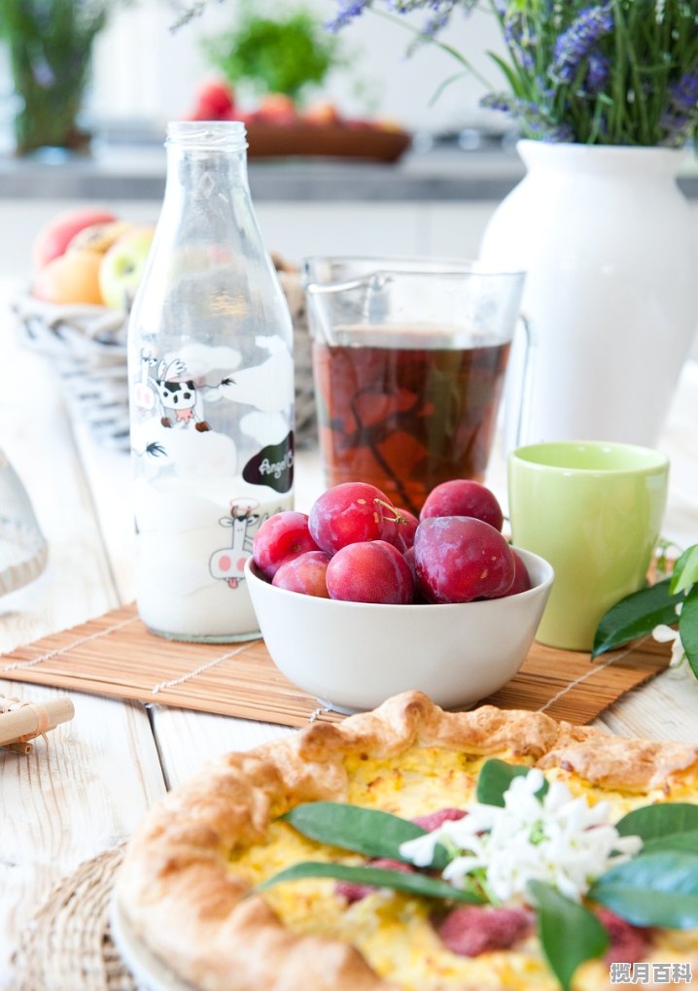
I'm about to grab the glass pitcher at (408, 368). How wide is it, in millimeters? about 146 millimetres
Not the length, the width: how wide is the glass milk bottle at (207, 394), in millimeters? about 79 millimetres
The green ceramic mug at (586, 527) width, in millimeters? about 75 millimetres
